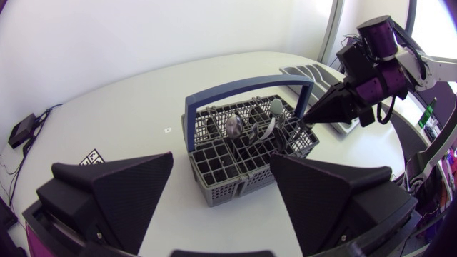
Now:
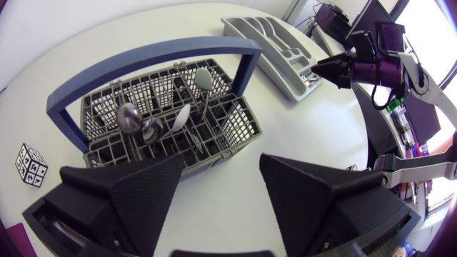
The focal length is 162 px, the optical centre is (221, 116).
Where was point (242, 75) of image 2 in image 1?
[302, 102]
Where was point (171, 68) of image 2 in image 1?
[250, 100]
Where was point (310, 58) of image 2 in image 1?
hidden
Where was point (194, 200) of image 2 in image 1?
[266, 206]
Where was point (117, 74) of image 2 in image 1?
[244, 90]
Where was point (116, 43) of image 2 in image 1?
[185, 84]
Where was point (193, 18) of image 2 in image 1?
[246, 66]
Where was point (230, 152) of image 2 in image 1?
[301, 153]
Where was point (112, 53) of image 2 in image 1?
[184, 91]
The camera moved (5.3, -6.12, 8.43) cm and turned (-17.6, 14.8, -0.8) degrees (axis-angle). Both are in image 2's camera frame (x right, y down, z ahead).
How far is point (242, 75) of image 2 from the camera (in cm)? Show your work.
Match in image 1: (302, 102)
Lens distortion: too large to triangulate
Estimated depth ≈ 19.5 cm
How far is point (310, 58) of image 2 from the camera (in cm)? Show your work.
Match in image 1: hidden, so can't triangulate
Estimated depth ≈ 52.8 cm
